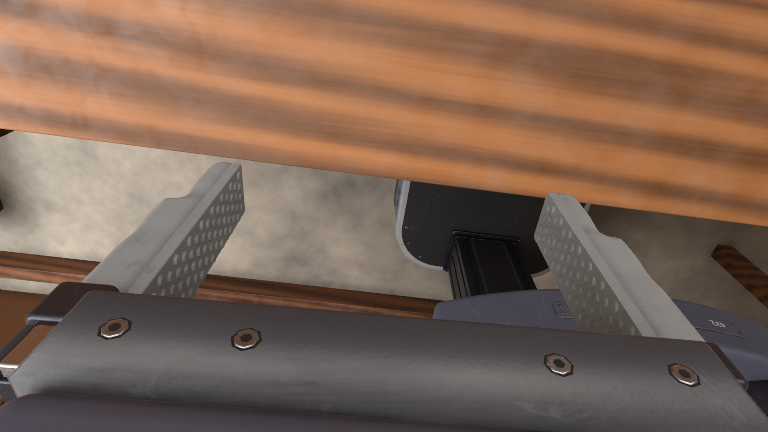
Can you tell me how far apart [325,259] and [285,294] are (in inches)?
7.16

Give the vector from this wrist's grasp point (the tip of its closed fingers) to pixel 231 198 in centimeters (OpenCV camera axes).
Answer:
(-5.5, -0.1, -1.5)

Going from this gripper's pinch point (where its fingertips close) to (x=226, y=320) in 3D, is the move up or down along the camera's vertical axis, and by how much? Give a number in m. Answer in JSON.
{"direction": "down", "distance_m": 0.023}

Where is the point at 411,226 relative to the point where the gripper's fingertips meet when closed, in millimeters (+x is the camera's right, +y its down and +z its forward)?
(68, 33, 970)

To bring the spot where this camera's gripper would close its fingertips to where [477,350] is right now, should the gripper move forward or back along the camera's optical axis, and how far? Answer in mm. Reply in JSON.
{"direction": "back", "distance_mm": 92}

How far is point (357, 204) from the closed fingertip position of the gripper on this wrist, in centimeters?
123.0

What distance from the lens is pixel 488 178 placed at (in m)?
0.48

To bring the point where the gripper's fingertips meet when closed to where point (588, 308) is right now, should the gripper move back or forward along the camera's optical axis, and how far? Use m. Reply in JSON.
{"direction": "back", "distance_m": 0.042}

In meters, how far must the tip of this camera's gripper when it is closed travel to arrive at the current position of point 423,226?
0.98

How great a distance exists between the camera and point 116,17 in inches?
15.91

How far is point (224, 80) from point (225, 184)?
0.33 m

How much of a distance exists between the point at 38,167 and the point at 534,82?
1510 millimetres

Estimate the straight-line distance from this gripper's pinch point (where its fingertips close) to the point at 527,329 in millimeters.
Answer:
93

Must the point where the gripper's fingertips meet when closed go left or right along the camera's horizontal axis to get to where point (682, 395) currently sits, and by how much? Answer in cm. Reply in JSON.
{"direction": "right", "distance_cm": 4.3}

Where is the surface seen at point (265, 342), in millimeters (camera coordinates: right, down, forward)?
(-19, 20, 70)

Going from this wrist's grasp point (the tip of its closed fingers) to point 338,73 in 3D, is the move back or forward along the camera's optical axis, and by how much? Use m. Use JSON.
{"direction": "forward", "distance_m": 0.263}

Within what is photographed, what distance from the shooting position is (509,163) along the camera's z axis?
1.550 ft

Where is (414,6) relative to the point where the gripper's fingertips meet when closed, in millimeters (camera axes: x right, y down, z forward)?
(24, -184, 233)

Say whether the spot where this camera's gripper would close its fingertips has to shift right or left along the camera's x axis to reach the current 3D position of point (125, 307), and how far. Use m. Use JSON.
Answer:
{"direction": "left", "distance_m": 0.047}

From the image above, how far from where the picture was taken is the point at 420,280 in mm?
1541
